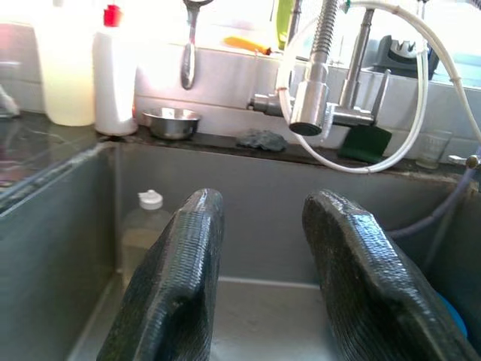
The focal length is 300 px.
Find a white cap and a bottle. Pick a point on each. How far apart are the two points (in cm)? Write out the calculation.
White cap: at (151, 199), depth ~ 39.1 cm
Bottle: at (144, 225), depth ~ 40.3 cm
Offset in the image plane ~ 3.7 cm
Depth offset = 40.3 - 39.1 = 1.2 cm
Straight-line distance = sqrt(offset in the image plane**2 + depth offset**2) = sqrt(3.7**2 + 1.2**2) = 3.9 cm
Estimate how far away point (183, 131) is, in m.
0.420
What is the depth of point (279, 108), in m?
0.406
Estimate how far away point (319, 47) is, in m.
0.215
